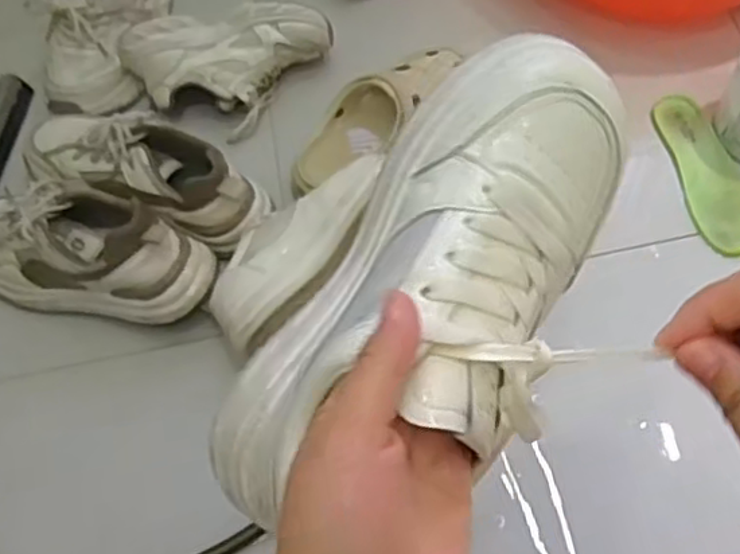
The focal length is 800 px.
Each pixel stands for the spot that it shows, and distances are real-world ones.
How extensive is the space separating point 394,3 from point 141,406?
59.1cm

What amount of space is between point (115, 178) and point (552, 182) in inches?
24.87

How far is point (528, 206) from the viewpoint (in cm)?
31.0

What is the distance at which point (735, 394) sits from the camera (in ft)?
0.829

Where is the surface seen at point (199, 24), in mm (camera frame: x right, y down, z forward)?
(-190, -287, 920)

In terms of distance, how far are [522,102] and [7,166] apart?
80.8 centimetres

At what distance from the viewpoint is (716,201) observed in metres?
0.847

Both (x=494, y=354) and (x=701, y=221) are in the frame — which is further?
(x=701, y=221)

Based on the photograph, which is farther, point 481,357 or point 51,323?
point 51,323

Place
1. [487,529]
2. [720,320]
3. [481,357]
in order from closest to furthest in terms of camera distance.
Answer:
[720,320] → [481,357] → [487,529]

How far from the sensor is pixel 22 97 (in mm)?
1018

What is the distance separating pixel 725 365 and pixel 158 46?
804mm

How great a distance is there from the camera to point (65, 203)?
0.824m

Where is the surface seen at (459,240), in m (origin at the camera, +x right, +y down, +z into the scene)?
(0.034, -0.014, 0.295)

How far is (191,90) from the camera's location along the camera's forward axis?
36.49 inches

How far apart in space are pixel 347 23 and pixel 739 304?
863mm

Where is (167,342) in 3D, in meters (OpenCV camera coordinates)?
(-0.199, 0.063, 0.847)

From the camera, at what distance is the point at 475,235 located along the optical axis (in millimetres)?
296

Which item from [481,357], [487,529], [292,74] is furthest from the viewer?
[292,74]

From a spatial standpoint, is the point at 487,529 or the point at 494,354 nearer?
the point at 494,354

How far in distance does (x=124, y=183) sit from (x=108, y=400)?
0.708 ft

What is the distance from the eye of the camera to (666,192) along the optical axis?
94.7 centimetres

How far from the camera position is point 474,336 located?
286 mm
